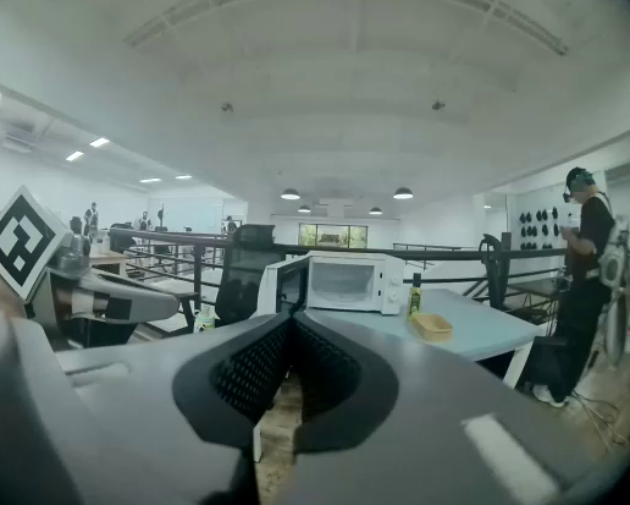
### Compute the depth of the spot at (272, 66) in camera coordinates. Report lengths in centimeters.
185.1 cm.

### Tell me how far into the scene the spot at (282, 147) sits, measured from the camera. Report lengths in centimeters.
Roughly 399.7 cm.

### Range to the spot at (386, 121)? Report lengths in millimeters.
The depth is 3110 mm.

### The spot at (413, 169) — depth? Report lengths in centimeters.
The spot at (413, 169) sits about 457.5 cm away.

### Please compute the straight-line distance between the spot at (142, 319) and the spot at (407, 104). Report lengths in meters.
Close to 4.087 m.

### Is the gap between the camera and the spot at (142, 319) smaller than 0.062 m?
No

